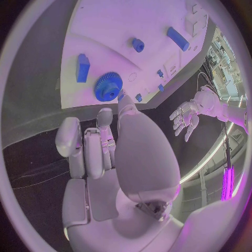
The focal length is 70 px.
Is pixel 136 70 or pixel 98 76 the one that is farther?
pixel 136 70

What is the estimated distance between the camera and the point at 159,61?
14.2cm

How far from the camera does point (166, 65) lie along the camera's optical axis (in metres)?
0.158

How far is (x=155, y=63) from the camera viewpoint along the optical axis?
5.71 inches

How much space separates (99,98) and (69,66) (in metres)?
0.078

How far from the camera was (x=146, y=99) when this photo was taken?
0.346 metres

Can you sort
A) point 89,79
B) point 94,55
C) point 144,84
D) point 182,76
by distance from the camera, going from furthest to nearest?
point 182,76
point 144,84
point 89,79
point 94,55

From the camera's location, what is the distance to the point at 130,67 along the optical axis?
12.8 cm

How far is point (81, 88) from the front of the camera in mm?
110

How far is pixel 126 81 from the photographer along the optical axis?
0.163 meters

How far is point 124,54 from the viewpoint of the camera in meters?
0.091

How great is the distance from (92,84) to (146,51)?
11.7 cm

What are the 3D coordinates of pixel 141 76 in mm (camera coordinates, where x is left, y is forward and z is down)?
(-49, 170, -107)

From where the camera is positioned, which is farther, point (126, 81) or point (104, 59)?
point (126, 81)

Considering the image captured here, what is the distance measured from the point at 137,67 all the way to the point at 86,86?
113 millimetres

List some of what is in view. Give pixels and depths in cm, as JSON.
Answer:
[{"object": "gear", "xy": [108, 86], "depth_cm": 11.9}, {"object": "small blue block", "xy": [82, 67], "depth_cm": 6.1}]

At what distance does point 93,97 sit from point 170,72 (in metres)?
0.262

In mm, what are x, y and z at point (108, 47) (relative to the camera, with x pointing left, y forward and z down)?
(21, 76, -89)
